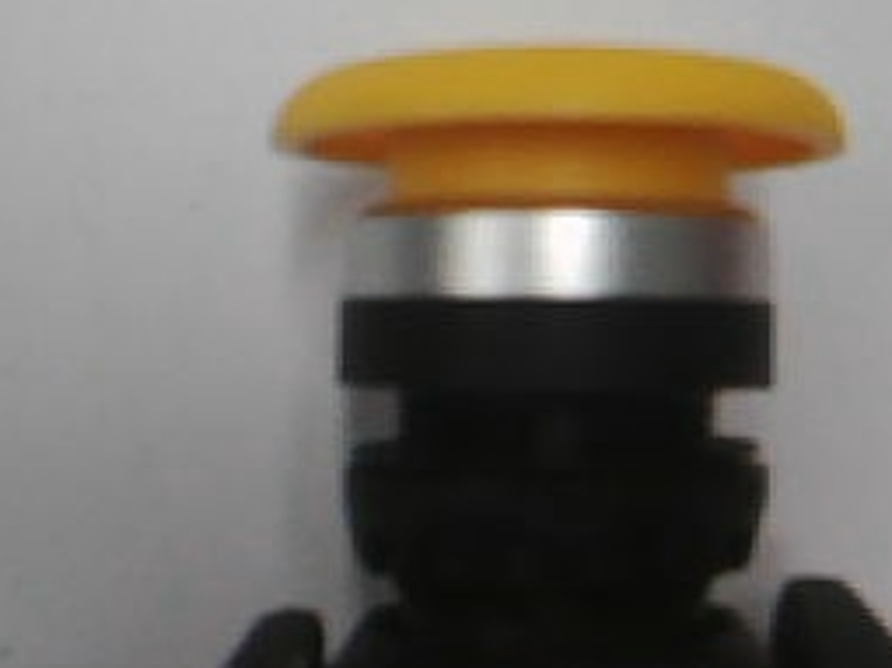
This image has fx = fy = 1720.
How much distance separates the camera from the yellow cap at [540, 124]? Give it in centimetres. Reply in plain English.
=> 10.1 cm, roughly.
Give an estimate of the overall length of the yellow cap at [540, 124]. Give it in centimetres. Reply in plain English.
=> 3.6 cm, roughly.
